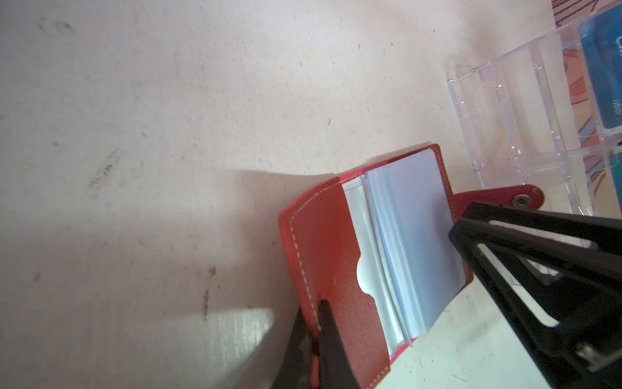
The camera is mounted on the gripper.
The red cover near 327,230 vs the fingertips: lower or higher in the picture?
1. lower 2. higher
2
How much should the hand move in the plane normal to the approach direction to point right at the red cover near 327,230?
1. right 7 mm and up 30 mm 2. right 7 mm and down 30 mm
1
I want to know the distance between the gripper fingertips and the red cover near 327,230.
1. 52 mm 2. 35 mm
2
